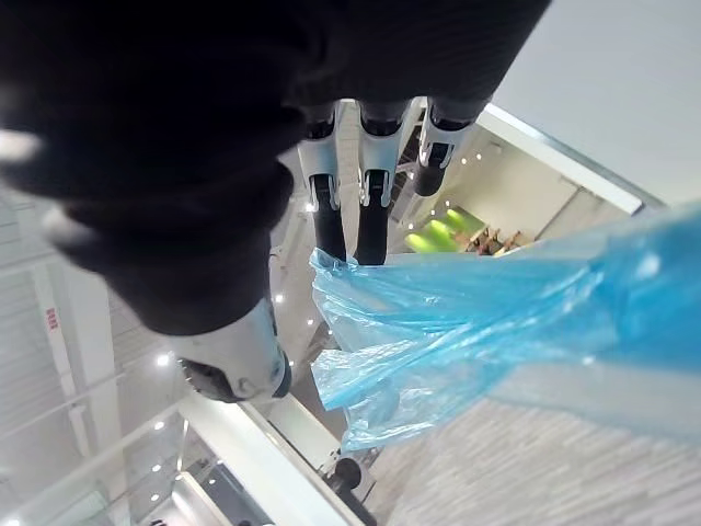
Can you tell how far the point at (529,18) is from the camera?
Answer:
It's 0.061 metres away.
In this photo, does the point at (151,302) lie less than 0.14 metres from the point the shot was taken from?
Answer:
yes
Any idea how far the point at (39,31) is from the point at (151,302)?
Answer:
Just about 0.047 metres.
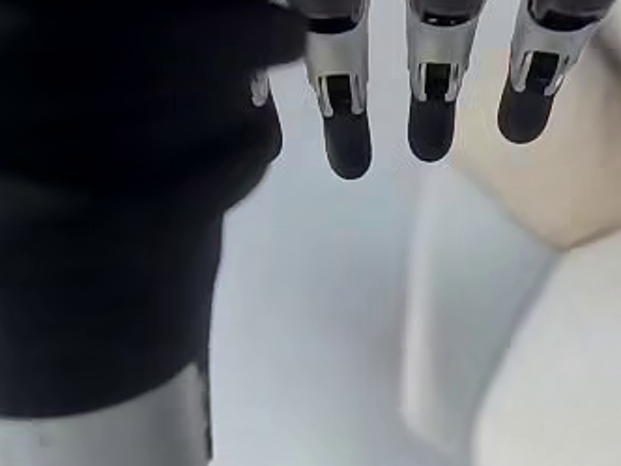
Can you tell how far the point at (216,264) is from the camera?
Answer:
It's 0.089 metres away.
In this photo, does the point at (500,364) lie less than 0.7 metres from the point the shot was taken from?
Answer:
no
Any idea how far the point at (500,364) is from the point at (513,292)?
Answer:
Just about 0.120 metres.
